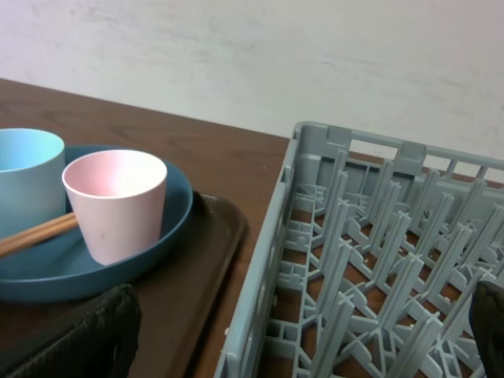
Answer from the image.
**Question:** From the camera's view, to sweep the light-blue cup @ (14, 156) away from the gripper, do you sweep to the right?
**Answer:** No.

**Question:** If the light-blue cup @ (14, 156) is nudged a bit to the right in the camera view, does the horizontal gap between it and the pink cup @ (114, 177) shrink?
**Answer:** Yes.

**Question:** Which of the image's two halves, right or left, should you print if you want the pink cup @ (114, 177) out of the print?
**Answer:** Right.

